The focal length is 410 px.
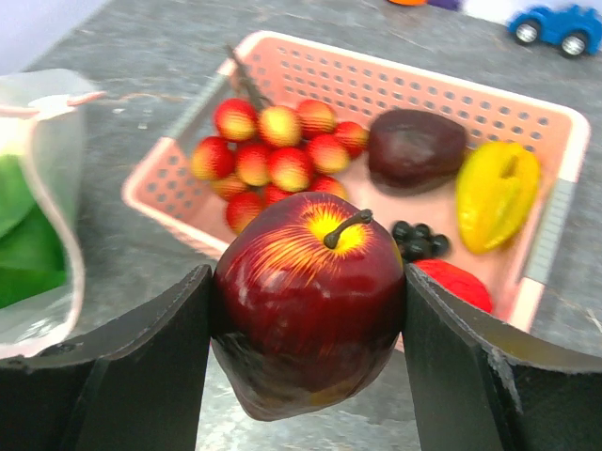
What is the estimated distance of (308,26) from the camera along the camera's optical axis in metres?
0.510

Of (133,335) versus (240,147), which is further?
(240,147)

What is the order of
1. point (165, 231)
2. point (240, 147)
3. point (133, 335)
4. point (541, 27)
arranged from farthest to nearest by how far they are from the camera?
point (541, 27)
point (165, 231)
point (240, 147)
point (133, 335)

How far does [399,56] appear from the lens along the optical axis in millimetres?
461

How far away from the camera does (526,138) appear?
1.064 feet

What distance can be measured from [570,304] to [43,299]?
0.421m

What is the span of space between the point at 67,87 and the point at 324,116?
36.9cm

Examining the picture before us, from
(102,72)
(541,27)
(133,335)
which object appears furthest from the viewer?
(102,72)

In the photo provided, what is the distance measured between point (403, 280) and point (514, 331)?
4.7 centimetres

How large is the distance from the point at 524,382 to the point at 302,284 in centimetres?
6.8

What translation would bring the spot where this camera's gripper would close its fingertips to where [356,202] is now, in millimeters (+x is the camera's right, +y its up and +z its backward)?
(49, 38, -223)

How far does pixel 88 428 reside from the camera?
0.202 feet

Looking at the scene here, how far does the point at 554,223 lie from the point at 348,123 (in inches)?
7.57

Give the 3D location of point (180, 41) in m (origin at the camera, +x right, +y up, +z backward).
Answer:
(-0.157, 0.240, -0.533)

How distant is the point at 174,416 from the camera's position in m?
0.097

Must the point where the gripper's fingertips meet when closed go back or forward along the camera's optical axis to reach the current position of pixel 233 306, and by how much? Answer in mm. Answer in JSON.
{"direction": "back", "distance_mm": 27}

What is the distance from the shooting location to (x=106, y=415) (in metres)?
0.066

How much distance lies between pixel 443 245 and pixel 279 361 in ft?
0.795

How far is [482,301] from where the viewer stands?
26.1 cm

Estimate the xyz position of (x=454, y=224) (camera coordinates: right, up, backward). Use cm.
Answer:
(13.3, 0.1, -34.8)

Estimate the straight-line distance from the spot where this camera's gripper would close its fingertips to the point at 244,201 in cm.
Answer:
21.2

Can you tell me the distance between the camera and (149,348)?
0.082m

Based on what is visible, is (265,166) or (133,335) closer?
(133,335)

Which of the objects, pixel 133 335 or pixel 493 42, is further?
pixel 493 42

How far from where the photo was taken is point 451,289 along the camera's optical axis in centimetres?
25.9

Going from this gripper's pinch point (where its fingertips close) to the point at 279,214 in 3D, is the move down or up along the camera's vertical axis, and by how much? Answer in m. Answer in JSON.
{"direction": "up", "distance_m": 0.021}

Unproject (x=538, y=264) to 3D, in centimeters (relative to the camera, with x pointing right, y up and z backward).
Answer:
(14.3, -2.3, -23.9)
